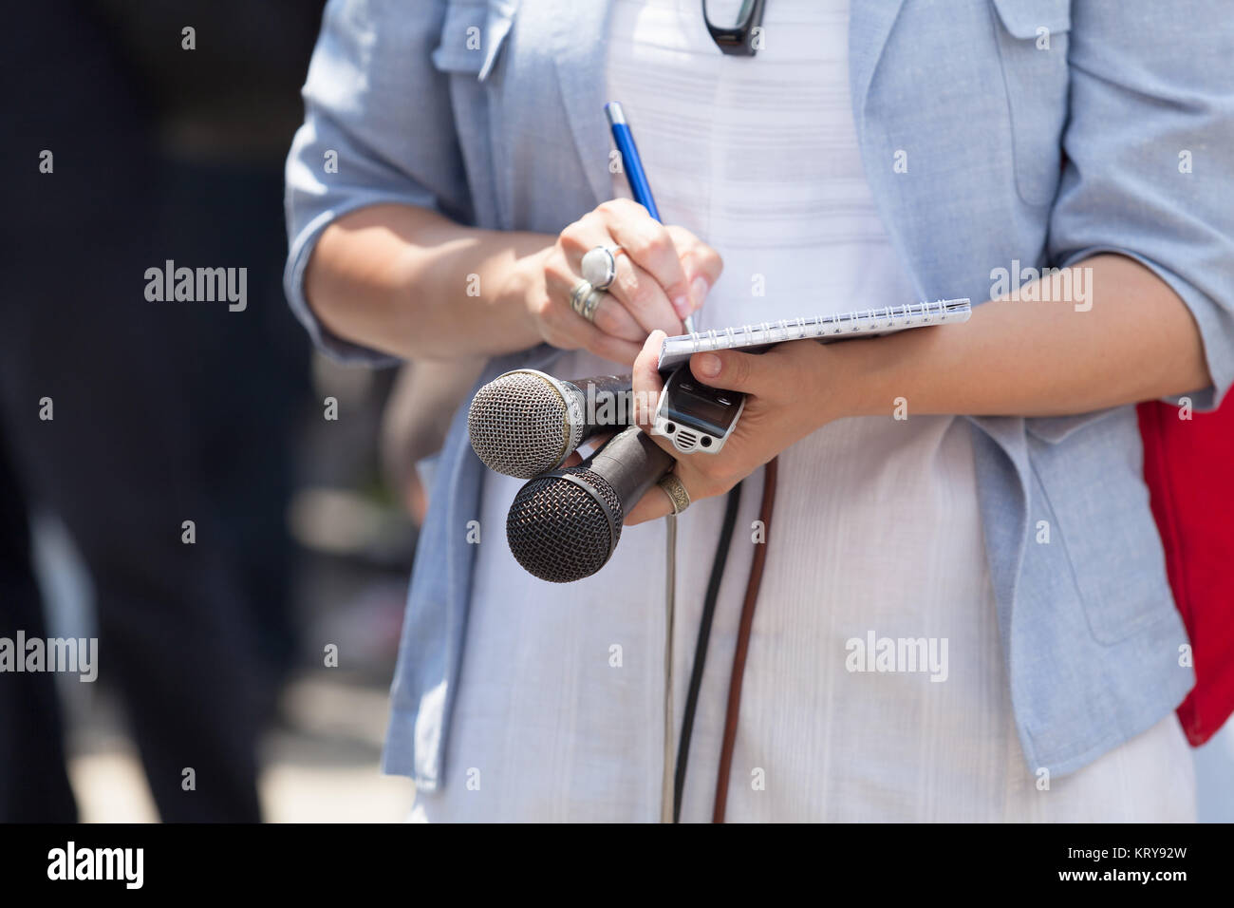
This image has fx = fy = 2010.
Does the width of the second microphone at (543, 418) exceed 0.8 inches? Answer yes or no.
Yes.
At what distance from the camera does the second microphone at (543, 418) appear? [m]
0.925 meters.
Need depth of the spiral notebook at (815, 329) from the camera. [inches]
35.4 inches.
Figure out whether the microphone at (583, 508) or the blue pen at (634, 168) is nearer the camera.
The microphone.
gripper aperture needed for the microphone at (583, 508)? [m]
0.044 meters.
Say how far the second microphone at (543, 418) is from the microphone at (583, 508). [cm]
5.3 centimeters.
